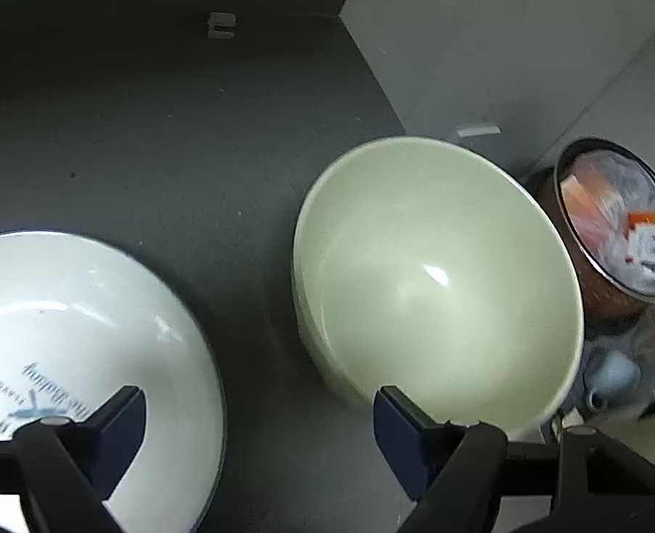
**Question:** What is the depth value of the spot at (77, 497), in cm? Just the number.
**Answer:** 6.8

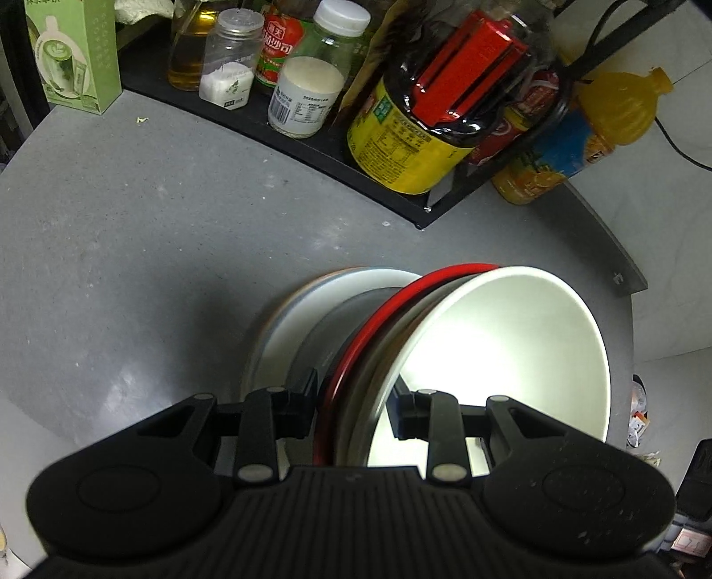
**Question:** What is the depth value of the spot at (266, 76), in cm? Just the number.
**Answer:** 24.5

